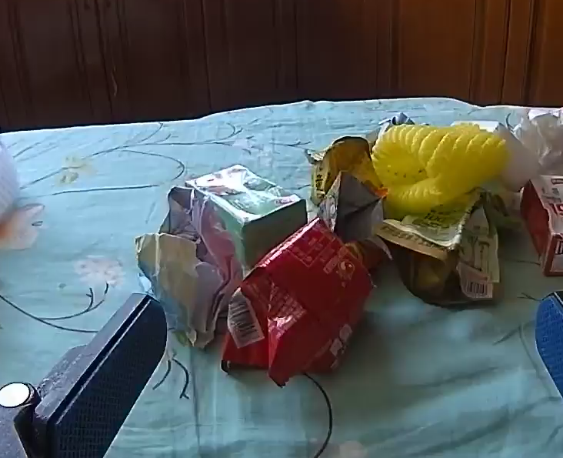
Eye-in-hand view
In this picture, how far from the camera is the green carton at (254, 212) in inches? 12 in.
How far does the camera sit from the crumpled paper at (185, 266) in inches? 9 in.
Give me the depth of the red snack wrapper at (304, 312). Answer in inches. 8 in.
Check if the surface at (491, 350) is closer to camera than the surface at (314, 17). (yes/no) Yes.
